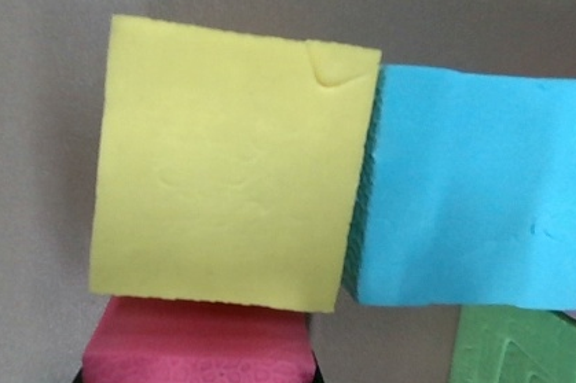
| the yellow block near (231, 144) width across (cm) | 6 |
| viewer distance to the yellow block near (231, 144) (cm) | 12 |
